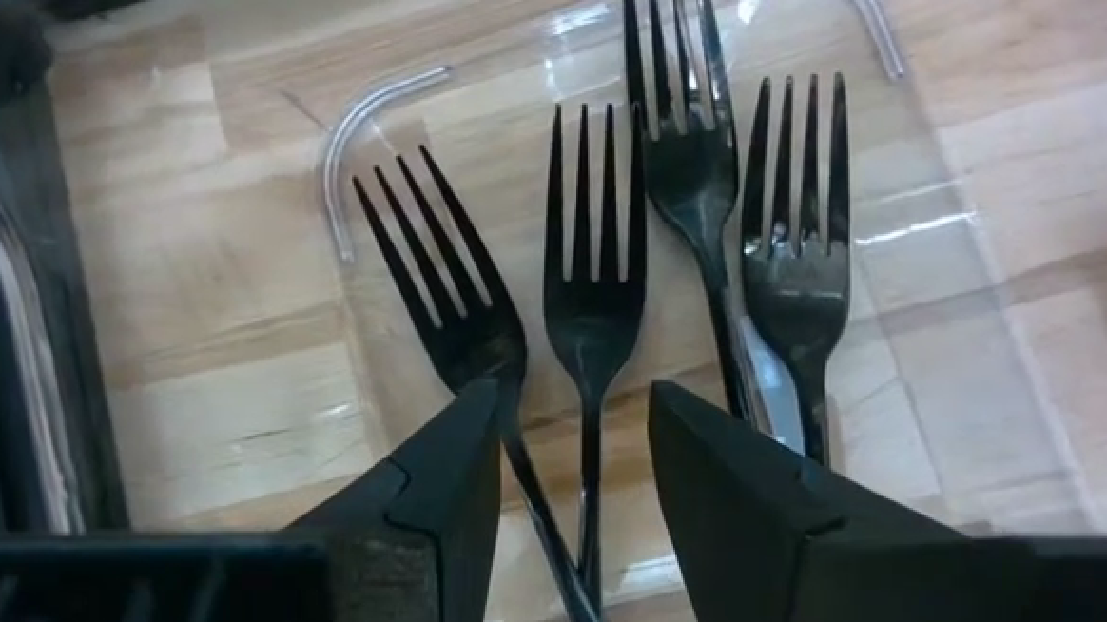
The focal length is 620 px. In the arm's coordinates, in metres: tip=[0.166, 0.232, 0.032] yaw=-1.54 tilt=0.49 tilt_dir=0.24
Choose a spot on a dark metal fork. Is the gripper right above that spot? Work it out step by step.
Dark metal fork: pixel (691, 160)
Going straight down, the gripper lands at: (581, 399)
Gap right in the picture ≈ 0.026 m
Gap up in the picture ≈ 0.055 m
Picture right, in the arm's axes = (cos(yaw), sin(yaw)) = (cos(-1.54), sin(-1.54)) = (0.031, -1.000)
Picture up, in the arm's axes = (-sin(yaw), cos(yaw)) = (1.000, 0.031)
Move = gap right * picture right + gap up * picture up = 0.026 * (0.031, -1.000) + 0.055 * (1.000, 0.031) = (0.056, -0.024) m
Target = tip + move = (0.166, 0.232) + (0.056, -0.024) = (0.222, 0.208) m
Distance to move = sqrt(0.056^2 + (-0.024)^2) = 0.061 m
Lined up (within 0.02 m)? 0.061 >= 0.02, so no
